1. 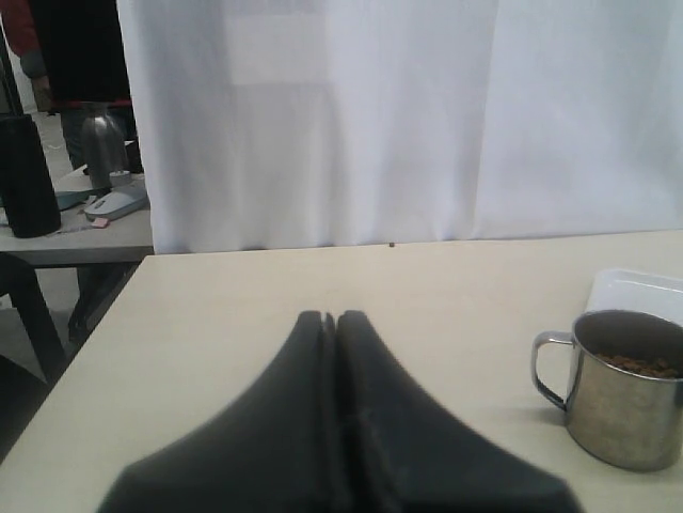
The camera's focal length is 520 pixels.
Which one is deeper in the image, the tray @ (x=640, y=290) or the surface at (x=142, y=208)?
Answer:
The surface at (x=142, y=208).
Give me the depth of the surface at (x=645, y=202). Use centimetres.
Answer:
Roughly 67.4 cm.
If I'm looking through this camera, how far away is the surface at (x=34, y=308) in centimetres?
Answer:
Roughly 80.0 cm.
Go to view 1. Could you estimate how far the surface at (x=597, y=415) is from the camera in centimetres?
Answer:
Roughly 34.7 cm.
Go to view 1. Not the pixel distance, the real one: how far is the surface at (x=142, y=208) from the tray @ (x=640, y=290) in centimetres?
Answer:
Roughly 70.3 cm.
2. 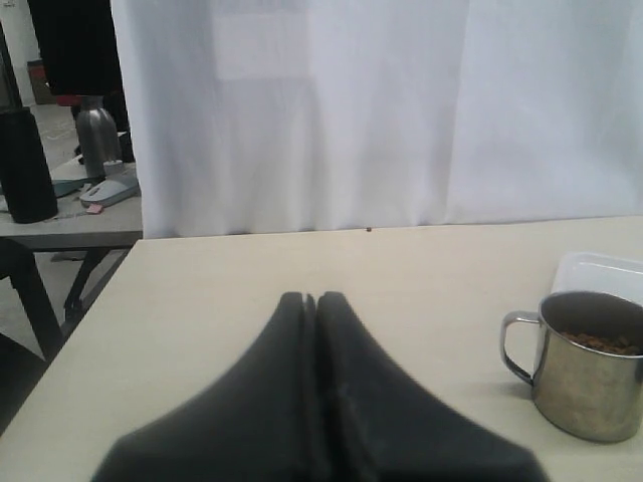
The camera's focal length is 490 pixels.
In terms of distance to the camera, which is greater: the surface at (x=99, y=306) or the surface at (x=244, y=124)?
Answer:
The surface at (x=244, y=124).
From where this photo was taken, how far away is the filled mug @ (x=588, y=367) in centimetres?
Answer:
Roughly 32.6 cm.
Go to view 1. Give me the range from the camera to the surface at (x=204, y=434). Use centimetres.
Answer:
Roughly 6.6 cm.
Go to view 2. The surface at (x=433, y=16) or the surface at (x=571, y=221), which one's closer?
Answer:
The surface at (x=433, y=16).
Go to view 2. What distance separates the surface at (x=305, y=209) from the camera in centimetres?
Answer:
Roughly 67.1 cm.
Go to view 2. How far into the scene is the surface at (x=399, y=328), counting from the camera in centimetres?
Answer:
Roughly 47.6 cm.
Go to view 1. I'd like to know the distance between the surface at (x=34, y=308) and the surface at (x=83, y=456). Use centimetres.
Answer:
Roughly 51.1 cm.
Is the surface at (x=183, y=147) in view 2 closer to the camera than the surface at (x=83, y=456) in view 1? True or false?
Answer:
False.
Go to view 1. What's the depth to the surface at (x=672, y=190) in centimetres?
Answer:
Roughly 66.9 cm.
